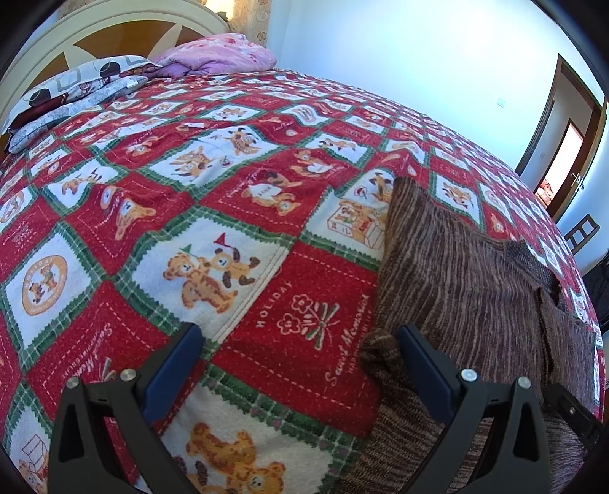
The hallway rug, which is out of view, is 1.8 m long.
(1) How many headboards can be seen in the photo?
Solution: One headboard
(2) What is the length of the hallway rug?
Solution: 1.8 m
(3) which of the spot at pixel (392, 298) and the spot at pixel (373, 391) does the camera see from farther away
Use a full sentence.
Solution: Between the spot at pixel (373, 391) and the spot at pixel (392, 298), the one that lies farther from the camera is the spot at pixel (392, 298).
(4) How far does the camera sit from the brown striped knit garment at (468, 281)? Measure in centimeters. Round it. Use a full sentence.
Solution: In this image, the depth of the brown striped knit garment at (468, 281) is roughly 14 centimeters.
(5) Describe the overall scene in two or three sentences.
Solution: The photo shows a bedroom where a bed is covered with a red, white and green patchwork-style blanket decorated with teddy bears. A brown striped garment lies near the edge of the bed, and pillows and a pink bundle of fabric sit by the headboard. Pale walls and an open doorway are visible in the background, with gripper fingers in the foreground.
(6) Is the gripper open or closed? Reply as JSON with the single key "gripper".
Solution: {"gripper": "open"}
